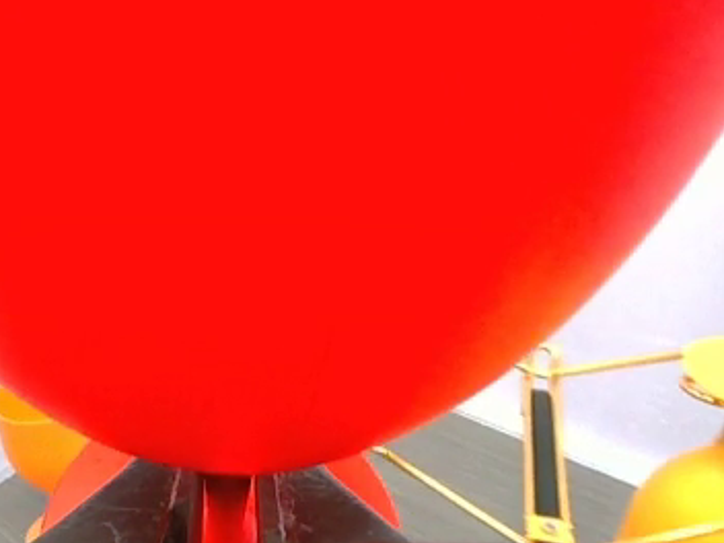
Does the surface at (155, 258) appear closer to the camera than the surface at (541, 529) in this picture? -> Yes
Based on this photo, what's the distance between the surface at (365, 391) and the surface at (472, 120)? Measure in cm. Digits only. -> 3.0
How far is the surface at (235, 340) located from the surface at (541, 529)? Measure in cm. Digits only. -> 33.6
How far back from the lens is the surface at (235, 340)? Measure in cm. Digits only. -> 6.8
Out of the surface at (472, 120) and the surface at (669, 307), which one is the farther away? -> surface at (669, 307)
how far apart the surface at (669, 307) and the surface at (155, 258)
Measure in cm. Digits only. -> 77.8
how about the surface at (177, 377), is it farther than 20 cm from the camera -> No
